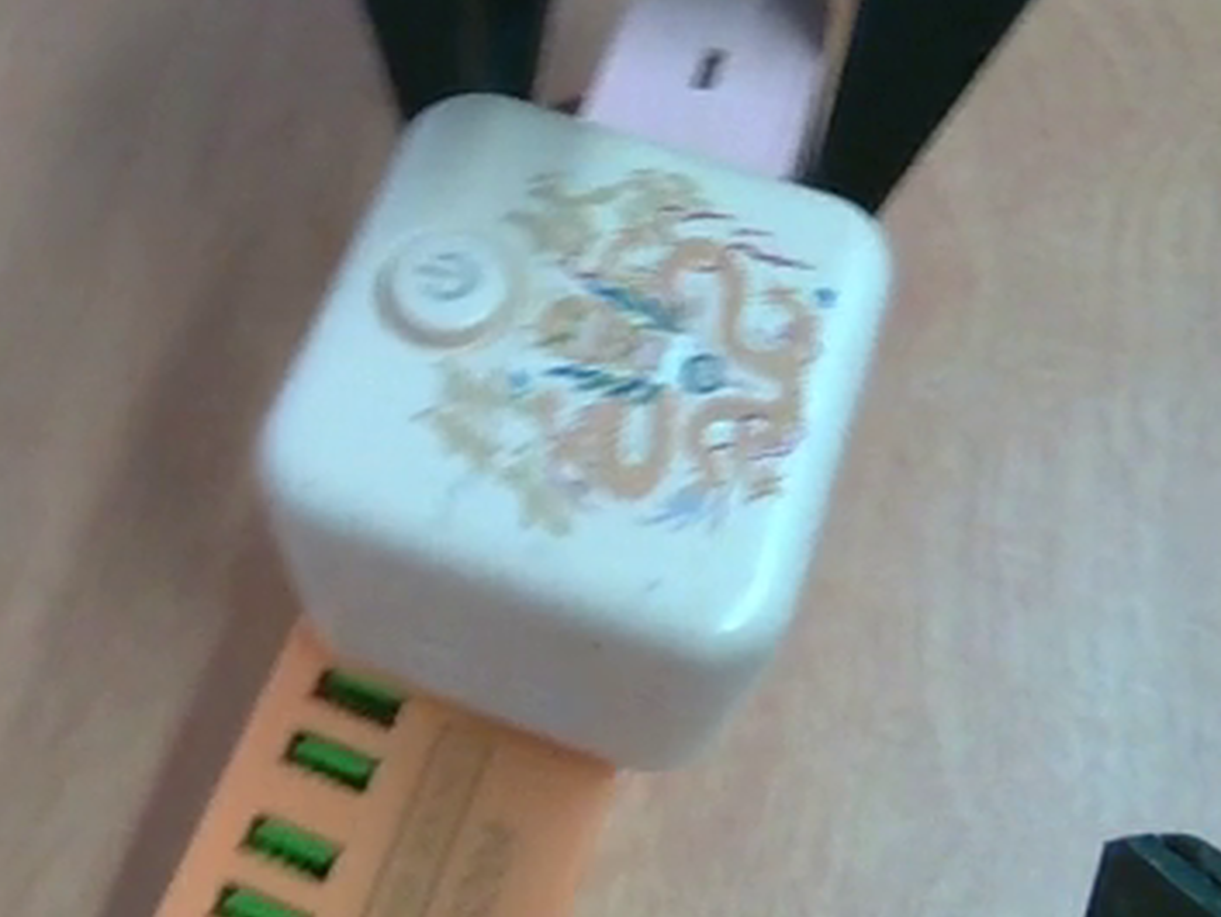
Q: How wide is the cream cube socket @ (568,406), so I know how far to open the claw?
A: 5.5 cm
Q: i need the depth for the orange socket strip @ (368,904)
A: 17.2 cm
